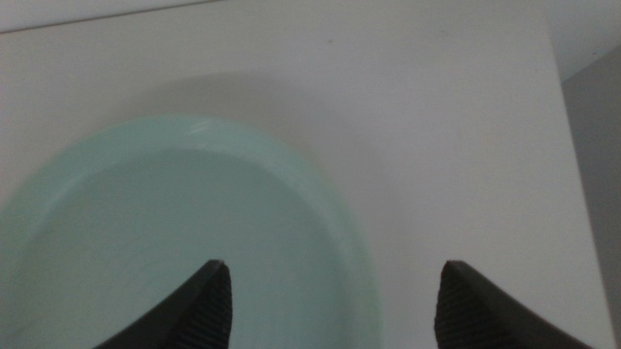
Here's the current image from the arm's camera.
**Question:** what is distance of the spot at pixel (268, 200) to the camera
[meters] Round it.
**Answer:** 0.21

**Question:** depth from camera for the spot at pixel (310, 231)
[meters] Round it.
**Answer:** 0.21

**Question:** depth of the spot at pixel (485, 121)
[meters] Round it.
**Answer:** 0.22

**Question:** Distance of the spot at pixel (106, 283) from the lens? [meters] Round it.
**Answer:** 0.21

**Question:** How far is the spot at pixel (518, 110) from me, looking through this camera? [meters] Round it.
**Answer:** 0.22

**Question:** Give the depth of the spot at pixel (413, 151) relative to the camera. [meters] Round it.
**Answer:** 0.21

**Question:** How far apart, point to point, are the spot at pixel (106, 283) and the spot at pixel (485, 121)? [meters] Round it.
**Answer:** 0.20

